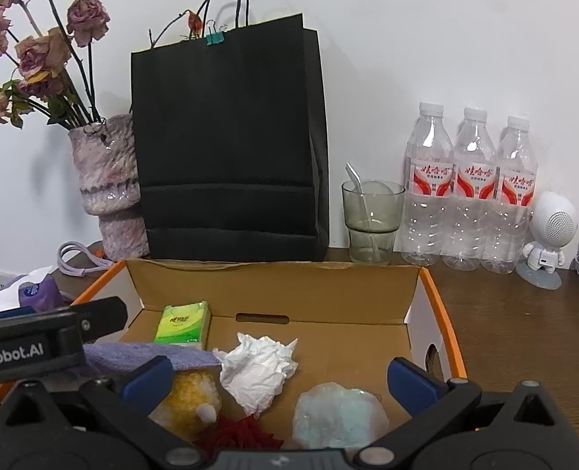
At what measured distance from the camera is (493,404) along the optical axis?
0.229 feet

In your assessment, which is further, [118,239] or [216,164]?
[118,239]

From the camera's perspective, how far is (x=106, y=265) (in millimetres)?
484

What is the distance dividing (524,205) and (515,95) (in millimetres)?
159

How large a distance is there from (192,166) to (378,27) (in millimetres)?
318

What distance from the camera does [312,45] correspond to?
0.35m

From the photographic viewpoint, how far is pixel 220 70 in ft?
1.18

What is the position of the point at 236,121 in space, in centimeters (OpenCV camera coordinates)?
(-6.1, -13.6, 37.4)

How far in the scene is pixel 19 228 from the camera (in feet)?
2.39

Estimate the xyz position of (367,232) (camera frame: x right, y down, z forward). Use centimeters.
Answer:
(10.3, -0.4, 42.9)

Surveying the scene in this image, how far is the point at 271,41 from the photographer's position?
0.33 meters

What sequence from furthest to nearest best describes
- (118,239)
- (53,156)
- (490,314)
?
(53,156) → (118,239) → (490,314)

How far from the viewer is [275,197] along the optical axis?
0.39m

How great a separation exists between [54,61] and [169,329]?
1.252 feet

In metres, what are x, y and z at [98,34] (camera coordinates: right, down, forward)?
(-0.240, -0.273, 0.318)

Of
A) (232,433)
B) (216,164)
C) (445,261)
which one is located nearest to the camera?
(232,433)

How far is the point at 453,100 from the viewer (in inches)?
15.43

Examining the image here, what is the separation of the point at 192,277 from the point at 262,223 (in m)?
0.12

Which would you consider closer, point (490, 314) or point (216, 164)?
point (490, 314)

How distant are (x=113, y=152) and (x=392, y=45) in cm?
42.4

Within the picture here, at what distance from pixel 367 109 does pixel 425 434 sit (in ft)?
1.45

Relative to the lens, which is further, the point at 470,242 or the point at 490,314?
the point at 470,242

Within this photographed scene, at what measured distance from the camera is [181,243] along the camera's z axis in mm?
453
